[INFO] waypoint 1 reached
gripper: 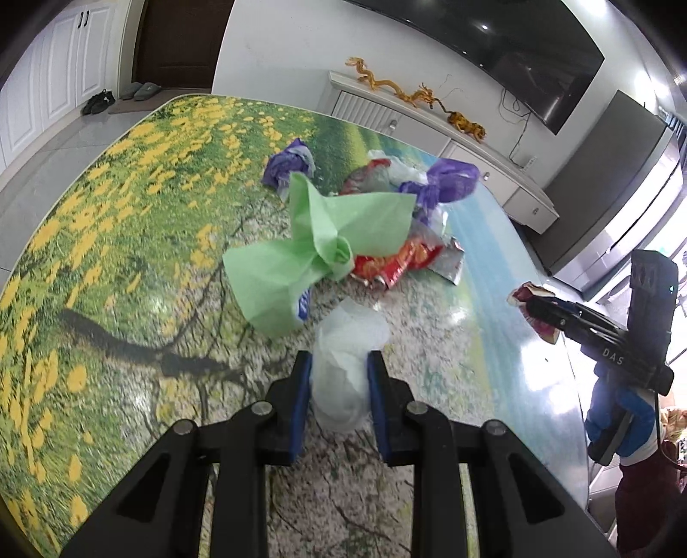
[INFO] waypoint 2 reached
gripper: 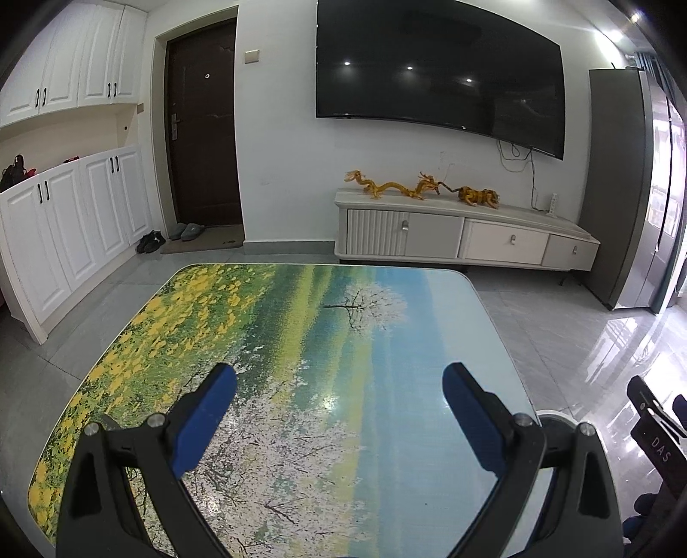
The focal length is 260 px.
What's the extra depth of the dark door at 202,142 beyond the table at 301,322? 142.4 centimetres.
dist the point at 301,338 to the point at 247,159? 138.7 centimetres.
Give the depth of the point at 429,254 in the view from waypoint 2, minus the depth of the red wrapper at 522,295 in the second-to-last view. 109.1 centimetres.
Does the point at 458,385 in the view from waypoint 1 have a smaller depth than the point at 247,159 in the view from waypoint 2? Yep.
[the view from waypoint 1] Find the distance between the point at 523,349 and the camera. 21.1 centimetres.
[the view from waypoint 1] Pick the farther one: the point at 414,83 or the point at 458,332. The point at 414,83.
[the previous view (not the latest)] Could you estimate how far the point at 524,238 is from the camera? 171.3 centimetres.
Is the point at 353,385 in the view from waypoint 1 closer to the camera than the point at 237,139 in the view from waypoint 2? Yep.
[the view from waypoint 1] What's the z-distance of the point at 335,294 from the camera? 16.8 centimetres.
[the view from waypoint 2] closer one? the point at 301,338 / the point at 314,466 The point at 314,466.
